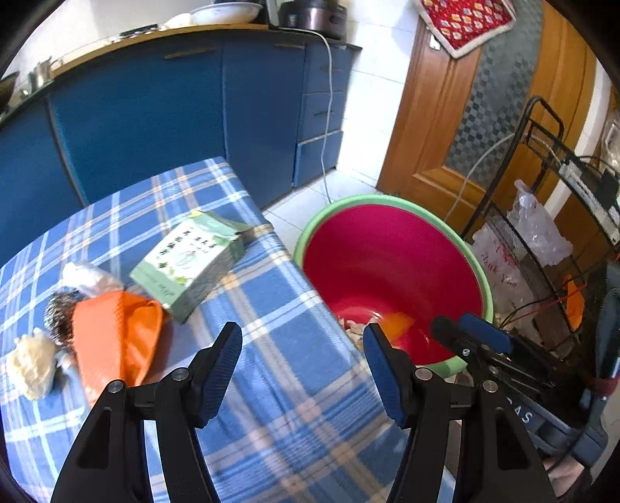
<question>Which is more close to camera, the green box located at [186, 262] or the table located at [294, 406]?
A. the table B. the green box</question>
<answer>A</answer>
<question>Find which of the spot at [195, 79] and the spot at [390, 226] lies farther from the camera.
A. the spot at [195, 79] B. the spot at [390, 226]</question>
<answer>A</answer>
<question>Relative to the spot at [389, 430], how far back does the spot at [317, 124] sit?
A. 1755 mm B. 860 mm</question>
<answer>B</answer>
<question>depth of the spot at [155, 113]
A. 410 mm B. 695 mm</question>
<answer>A</answer>
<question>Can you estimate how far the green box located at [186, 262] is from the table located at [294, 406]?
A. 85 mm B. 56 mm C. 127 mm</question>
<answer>C</answer>
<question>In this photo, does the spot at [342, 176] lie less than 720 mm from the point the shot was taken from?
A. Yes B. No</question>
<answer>B</answer>
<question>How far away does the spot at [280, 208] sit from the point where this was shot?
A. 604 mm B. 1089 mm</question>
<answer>B</answer>
